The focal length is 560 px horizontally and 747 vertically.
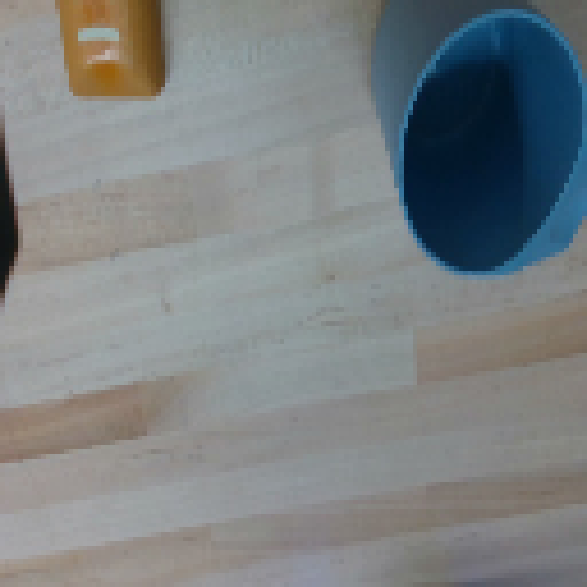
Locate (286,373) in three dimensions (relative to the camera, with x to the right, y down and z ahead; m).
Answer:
(-0.005, 0.043, 0.398)

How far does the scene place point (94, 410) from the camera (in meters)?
0.41

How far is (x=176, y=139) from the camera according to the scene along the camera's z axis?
33.5cm

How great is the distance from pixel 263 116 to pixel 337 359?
137mm

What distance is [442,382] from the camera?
401 millimetres

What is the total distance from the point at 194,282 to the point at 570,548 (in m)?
0.34

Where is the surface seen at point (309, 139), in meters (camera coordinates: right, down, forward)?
(0.009, -0.068, 0.336)

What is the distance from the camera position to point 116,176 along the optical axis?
0.34 meters

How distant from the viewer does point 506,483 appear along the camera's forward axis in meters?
0.43

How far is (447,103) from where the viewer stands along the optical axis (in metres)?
0.33

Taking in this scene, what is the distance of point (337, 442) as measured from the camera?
42.1 cm

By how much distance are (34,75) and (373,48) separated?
0.19 meters

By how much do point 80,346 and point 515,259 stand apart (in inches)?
11.02

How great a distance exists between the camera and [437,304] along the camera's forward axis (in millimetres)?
378

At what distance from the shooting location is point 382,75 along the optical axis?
0.944 ft

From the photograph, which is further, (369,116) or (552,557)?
(552,557)

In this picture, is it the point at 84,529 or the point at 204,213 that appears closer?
the point at 204,213

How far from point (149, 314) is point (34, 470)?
140mm

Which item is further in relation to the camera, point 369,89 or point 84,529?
point 84,529

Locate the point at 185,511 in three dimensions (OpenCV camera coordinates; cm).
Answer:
(-8.5, 12.8, 44.4)

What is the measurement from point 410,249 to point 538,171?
9.7 centimetres
